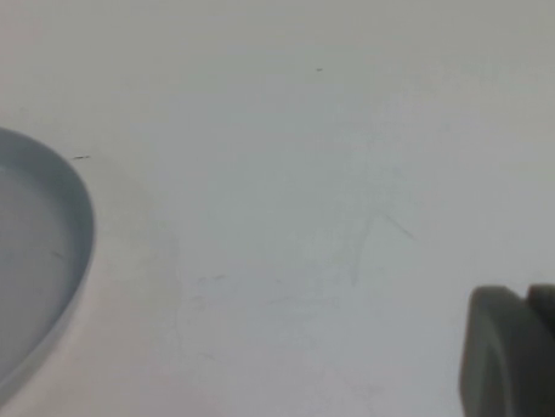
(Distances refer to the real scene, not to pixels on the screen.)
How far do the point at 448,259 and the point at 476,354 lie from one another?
8.45 inches

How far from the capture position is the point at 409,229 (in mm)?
331

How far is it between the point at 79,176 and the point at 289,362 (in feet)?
0.44

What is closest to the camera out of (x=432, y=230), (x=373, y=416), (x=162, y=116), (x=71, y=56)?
(x=373, y=416)

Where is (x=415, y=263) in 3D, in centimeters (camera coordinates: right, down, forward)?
(5.9, 2.3, 31.6)

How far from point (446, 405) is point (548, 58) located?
25.6cm

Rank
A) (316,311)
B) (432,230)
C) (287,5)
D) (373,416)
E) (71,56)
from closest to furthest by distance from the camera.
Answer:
(373,416)
(316,311)
(432,230)
(71,56)
(287,5)

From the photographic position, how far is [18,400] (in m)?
0.26

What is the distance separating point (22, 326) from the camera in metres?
0.28

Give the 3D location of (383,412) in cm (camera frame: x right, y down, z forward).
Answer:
(3.7, 7.2, 26.2)

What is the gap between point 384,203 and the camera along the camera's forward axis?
344 mm

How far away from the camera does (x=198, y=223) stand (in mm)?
332

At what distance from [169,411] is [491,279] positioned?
14.2 centimetres

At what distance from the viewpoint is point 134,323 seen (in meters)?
0.29

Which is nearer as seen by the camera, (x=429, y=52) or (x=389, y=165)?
(x=389, y=165)

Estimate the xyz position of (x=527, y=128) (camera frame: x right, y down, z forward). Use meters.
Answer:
(0.129, -0.042, 0.390)

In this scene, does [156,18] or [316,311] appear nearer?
[316,311]

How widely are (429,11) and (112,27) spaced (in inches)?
8.03

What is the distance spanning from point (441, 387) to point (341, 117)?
0.17 metres

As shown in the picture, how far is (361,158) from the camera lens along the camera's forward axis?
36.8 centimetres

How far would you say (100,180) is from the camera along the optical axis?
0.35 meters

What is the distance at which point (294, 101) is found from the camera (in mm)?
405
